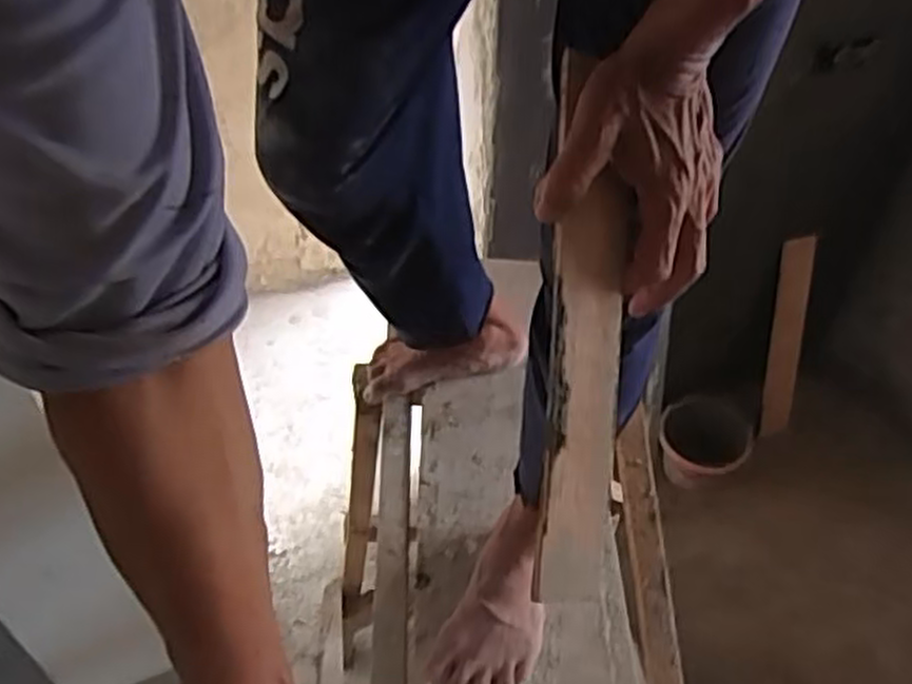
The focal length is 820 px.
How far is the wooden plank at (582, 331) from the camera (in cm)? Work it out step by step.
Edges: (589, 61), (558, 605)
True size ≈ 31.4 cm
Apparent size = √((589 − 558)² + (605 − 61)²) = 545 px
Depth = focal length × true size ÷ apparent size = 820 × 31.4 ÷ 545 = 47.2 cm
